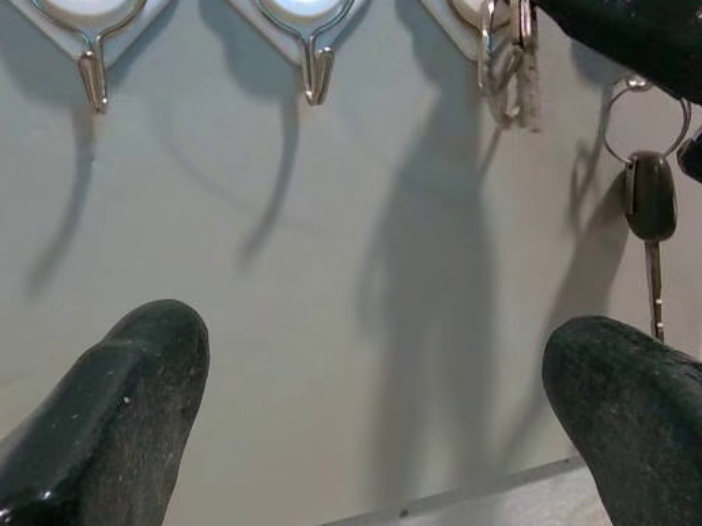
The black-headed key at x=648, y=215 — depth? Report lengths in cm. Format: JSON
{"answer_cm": 20.4}
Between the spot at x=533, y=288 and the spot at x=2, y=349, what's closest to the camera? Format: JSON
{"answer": "spot at x=2, y=349"}
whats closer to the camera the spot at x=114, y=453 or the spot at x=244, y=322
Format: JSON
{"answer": "spot at x=114, y=453"}
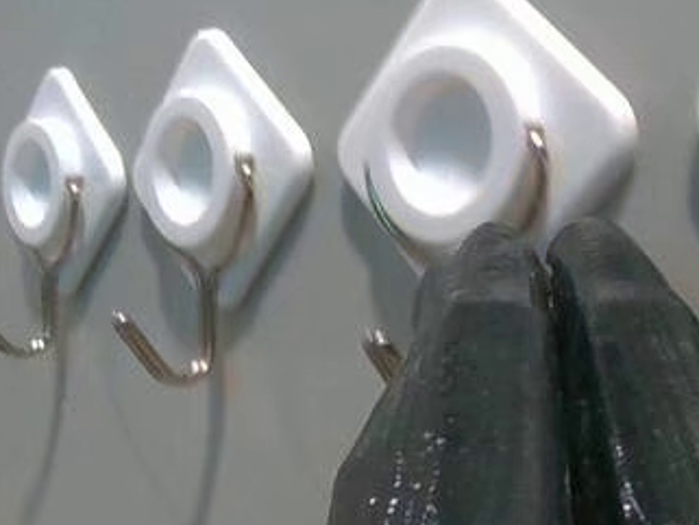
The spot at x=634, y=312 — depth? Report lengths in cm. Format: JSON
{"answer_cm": 7.6}
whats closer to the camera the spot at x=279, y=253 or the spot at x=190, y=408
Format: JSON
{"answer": "spot at x=279, y=253"}
